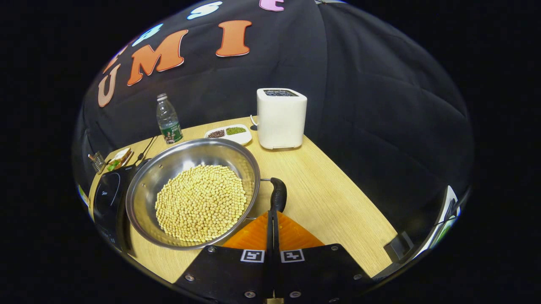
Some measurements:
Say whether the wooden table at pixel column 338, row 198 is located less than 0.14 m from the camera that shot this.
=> no
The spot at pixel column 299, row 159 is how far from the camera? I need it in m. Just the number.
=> 0.317
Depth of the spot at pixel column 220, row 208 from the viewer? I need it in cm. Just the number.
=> 18.5
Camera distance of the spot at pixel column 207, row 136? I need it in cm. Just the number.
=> 41.4
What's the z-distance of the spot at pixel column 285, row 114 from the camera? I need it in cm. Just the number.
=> 28.7
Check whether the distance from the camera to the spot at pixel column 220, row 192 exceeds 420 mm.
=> no
